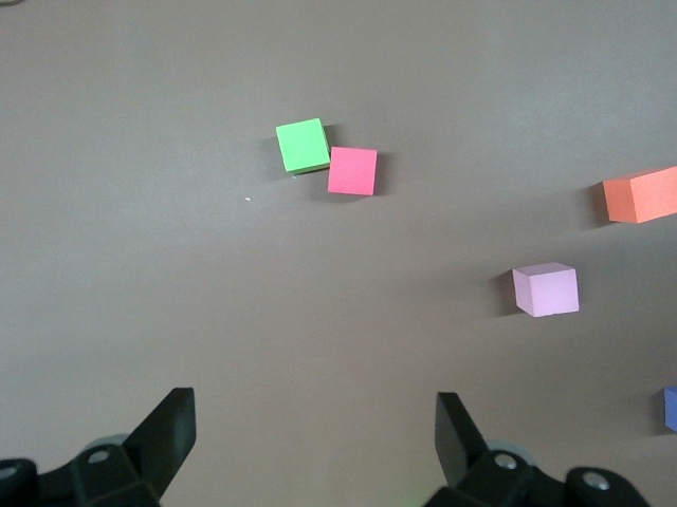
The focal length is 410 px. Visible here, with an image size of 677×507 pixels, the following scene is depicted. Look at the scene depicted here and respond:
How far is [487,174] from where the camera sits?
1.944 ft

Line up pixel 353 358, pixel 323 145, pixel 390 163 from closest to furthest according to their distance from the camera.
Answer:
pixel 323 145 → pixel 390 163 → pixel 353 358

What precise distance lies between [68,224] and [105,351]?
8.22 inches

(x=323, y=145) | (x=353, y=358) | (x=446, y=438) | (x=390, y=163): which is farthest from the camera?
(x=353, y=358)

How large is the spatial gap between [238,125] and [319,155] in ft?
0.476

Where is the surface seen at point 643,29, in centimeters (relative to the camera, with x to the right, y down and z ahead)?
(41.2, -31.3, 55.6)

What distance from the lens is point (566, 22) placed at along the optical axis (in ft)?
1.834

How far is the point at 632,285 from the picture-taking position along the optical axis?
60.6 centimetres

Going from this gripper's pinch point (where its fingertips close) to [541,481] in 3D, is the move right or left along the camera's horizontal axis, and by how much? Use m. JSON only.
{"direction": "right", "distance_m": 0.061}

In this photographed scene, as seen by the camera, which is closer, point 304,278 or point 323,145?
point 323,145

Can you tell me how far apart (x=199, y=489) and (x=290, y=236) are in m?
0.458

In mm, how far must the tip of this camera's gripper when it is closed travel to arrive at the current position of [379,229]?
463

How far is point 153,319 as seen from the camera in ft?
2.117

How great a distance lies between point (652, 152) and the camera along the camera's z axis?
57.9 cm

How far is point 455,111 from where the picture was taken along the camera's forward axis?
1.909 ft

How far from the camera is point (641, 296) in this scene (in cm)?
60.8

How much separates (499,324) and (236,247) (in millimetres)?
418

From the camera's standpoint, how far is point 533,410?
2.096ft

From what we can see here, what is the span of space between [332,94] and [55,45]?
0.410m

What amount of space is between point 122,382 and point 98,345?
2.79 inches

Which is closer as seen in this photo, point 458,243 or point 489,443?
point 458,243

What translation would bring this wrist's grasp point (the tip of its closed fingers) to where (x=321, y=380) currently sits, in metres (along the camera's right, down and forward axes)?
(-0.022, 0.132, 0.483)

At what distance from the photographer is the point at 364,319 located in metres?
0.630

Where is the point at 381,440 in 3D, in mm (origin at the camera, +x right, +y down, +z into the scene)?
(64, 295, 657)

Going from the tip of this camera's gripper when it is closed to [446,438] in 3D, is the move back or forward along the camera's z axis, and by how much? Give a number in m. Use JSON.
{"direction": "back", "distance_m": 0.028}

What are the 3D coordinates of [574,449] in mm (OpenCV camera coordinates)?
(370, 304, 645)

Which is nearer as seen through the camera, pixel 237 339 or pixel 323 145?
pixel 323 145
